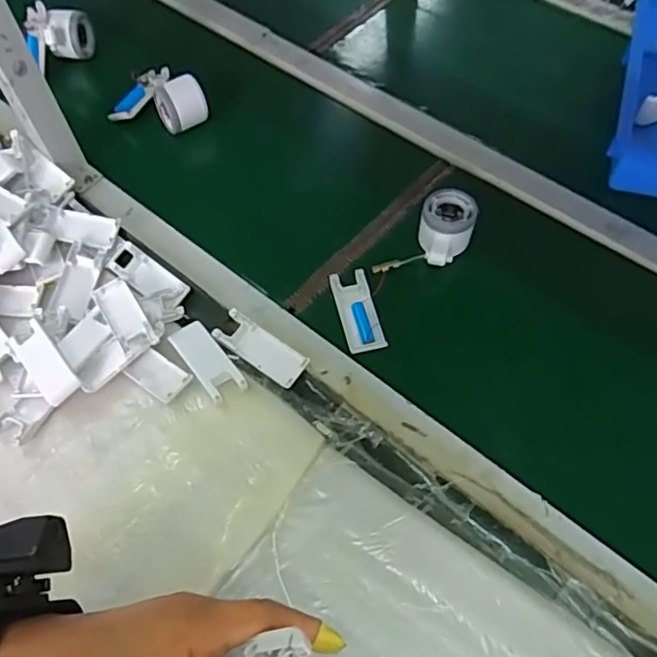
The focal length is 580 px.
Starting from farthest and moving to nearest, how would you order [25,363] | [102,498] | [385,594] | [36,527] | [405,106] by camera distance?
[405,106], [25,363], [102,498], [385,594], [36,527]

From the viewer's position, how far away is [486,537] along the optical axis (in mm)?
505

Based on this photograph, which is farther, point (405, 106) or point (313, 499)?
point (405, 106)

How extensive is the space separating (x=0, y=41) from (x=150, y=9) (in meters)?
0.399

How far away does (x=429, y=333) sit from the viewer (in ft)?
2.052

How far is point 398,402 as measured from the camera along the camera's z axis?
58.9cm

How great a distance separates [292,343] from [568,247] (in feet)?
1.069

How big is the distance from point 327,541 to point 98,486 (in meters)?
0.229

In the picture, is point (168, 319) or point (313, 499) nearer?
point (313, 499)

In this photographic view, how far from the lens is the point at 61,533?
11.02 inches

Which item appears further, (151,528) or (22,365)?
(22,365)

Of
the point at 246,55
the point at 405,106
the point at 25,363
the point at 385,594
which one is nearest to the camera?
the point at 385,594

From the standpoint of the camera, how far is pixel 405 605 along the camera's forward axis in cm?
47.7

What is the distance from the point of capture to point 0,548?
26.0 centimetres

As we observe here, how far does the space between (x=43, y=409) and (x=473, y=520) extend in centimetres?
44.6

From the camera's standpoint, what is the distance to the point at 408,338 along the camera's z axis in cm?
62.1

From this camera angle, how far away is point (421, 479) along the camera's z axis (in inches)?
21.28

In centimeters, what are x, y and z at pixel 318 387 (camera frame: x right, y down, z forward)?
(-1.1, 6.4, 59.5)

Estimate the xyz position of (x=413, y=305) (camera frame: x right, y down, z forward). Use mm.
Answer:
(91, -20, 637)

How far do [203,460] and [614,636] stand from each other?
38.8 centimetres

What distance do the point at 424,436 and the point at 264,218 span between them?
1.366 feet

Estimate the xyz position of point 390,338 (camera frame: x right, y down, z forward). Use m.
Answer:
(0.065, 0.015, 0.619)

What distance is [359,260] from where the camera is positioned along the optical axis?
2.236 feet
